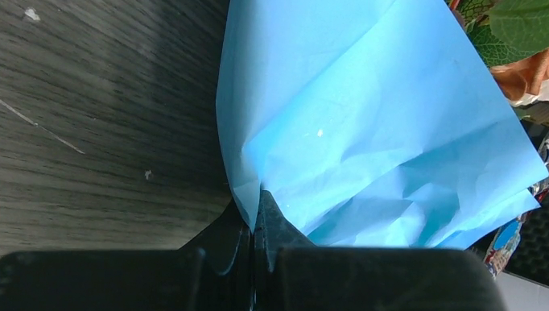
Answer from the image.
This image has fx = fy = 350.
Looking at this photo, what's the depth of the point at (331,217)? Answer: About 17.1 cm from the camera.
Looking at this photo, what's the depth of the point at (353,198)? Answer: About 17.4 cm from the camera.
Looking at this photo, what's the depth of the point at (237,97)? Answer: About 11.3 cm from the camera.
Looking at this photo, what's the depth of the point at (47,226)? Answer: About 9.6 cm from the camera.
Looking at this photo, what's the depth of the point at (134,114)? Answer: About 10.1 cm from the camera.
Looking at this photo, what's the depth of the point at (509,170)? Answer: About 18.4 cm from the camera.
